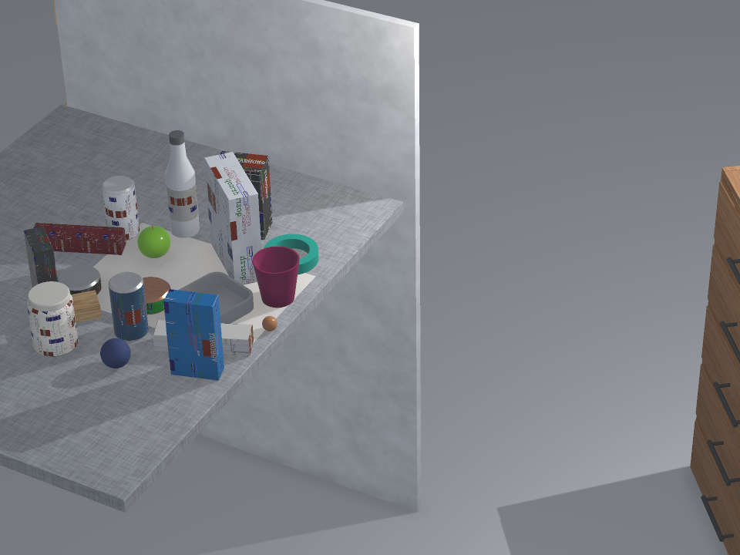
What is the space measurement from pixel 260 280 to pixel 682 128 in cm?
258.2

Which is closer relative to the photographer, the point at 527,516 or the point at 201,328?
the point at 201,328

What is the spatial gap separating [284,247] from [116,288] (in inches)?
13.88

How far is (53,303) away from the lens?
3644 millimetres

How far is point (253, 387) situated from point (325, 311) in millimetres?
367

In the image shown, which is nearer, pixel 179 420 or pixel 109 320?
pixel 179 420

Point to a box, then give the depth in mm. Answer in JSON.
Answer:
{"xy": [233, 216], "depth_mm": 3782}

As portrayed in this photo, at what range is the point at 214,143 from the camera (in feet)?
14.25

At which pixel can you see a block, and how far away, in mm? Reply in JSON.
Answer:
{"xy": [86, 306], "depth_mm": 3785}

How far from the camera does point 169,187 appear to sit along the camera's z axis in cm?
395.9

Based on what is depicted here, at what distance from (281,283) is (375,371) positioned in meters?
0.76

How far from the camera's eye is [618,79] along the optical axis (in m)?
6.28

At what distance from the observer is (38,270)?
3.72m

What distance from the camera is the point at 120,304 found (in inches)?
145.26

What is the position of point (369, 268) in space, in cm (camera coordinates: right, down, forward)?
(-0.1, -2.0, 431.6)

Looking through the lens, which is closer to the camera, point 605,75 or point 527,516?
point 527,516

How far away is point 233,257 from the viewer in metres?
3.84

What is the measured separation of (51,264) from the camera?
3720 mm

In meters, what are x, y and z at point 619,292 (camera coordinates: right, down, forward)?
(0.681, 0.041, 5.362)
